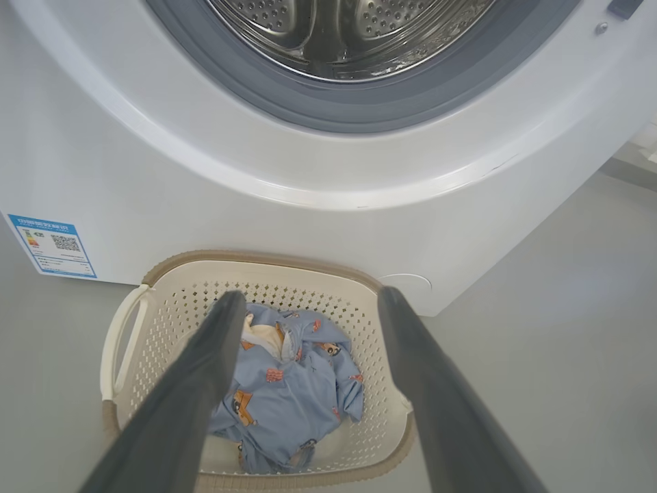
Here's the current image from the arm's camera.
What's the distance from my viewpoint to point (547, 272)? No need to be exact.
0.75 m
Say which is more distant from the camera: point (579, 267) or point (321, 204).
point (579, 267)
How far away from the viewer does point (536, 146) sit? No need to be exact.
0.31 m
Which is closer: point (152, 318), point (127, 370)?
point (127, 370)
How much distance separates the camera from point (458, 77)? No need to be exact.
0.28 m
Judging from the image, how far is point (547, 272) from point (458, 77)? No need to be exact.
0.63 m
